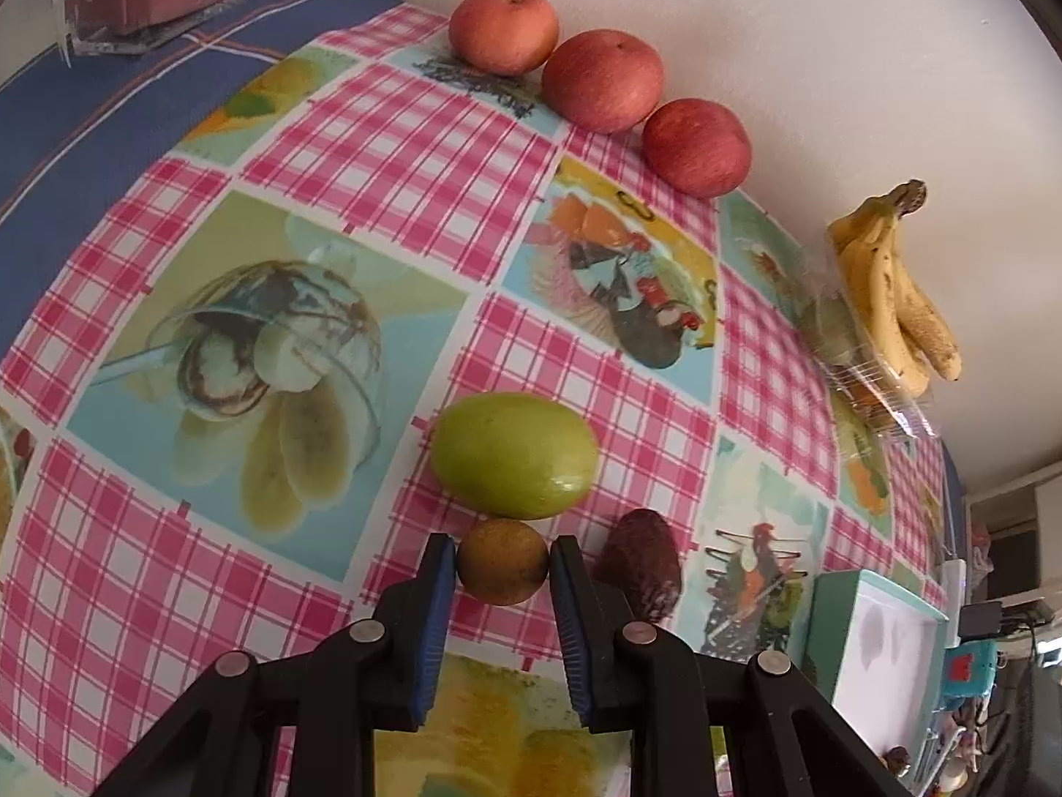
**How wide should I open the fingers to get around the round green fruit at (519, 456)?
(a) 7in
(b) 2in
(c) 15in
(d) 4in**
(b)

**Looking at this photo, what's the depth of the round green fruit at (519, 456)?
(a) 10in
(b) 5in
(c) 39in
(d) 20in**
(b)

**How far into the scene is the small brown kiwi-like fruit at (503, 558), counting from the camera?
(a) 5in
(b) 8in**
(a)

